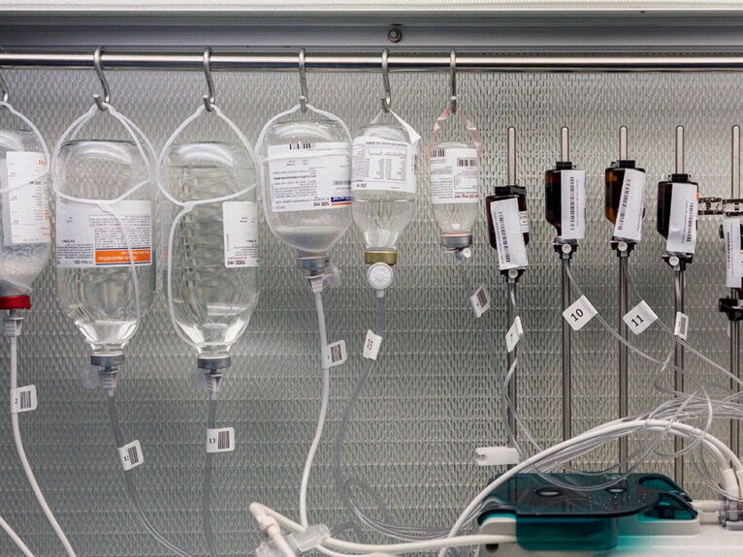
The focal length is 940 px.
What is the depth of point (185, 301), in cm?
88.1
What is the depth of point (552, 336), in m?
0.973
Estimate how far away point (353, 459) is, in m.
0.980
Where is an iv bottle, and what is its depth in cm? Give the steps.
Pixel: (212, 245)
Endpoints: (210, 141), (214, 359)
Apparent span = √((214 − 210)² + (359 − 141)²) = 218 px
Physical span ≈ 20.6 cm
Distance from the camera = focal length × physical span / apparent span = 940 × 20.6 / 218 = 88.8 cm
